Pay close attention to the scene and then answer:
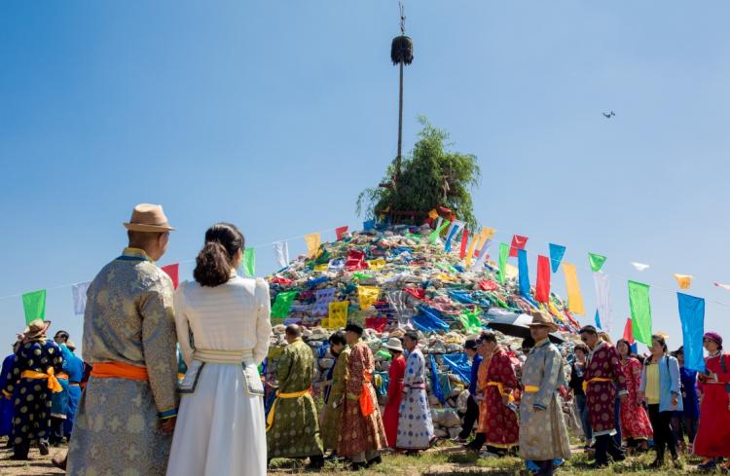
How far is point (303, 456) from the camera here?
26.3 feet

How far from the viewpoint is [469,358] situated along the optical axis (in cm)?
1306

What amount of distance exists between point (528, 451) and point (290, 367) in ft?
10.2

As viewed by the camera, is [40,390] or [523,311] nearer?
[40,390]

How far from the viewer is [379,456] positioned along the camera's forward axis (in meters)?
8.32

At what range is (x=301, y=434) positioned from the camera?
26.4 ft

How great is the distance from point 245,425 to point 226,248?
3.44ft

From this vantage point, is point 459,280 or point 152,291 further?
point 459,280

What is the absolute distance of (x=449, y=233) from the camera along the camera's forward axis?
22.4 meters

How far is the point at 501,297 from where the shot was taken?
62.4 ft

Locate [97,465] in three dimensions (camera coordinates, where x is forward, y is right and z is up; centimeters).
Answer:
(354, -146, -124)

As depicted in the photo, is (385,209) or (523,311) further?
(385,209)

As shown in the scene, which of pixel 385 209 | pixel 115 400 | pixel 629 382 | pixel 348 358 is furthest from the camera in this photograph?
pixel 385 209

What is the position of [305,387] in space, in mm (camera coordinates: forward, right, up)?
(8250, -763, -1911)

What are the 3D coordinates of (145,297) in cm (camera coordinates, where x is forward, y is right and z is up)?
(368, -125, -34)

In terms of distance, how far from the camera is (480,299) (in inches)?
723

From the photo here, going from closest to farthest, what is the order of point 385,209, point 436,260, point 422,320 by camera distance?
point 422,320 → point 436,260 → point 385,209

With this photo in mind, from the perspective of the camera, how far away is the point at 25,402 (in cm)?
839

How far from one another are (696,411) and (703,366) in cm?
239

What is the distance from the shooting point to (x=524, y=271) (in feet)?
52.1

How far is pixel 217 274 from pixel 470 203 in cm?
2531

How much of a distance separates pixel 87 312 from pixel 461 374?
1004cm

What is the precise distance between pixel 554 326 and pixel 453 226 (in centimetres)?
1631
